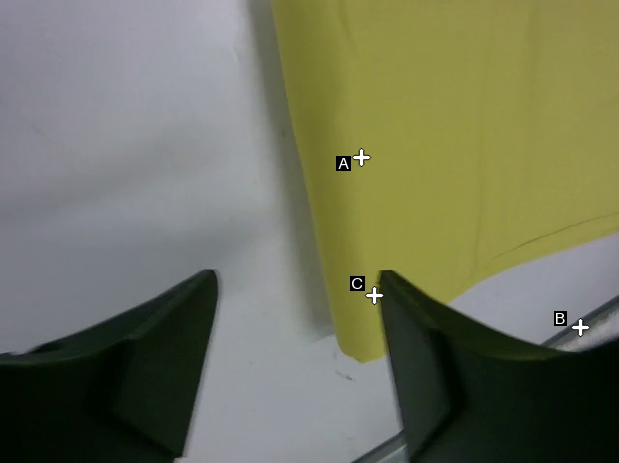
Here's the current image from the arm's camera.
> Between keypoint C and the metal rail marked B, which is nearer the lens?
Keypoint C.
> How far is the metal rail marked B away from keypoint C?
322 mm.
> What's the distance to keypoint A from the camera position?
206 mm.
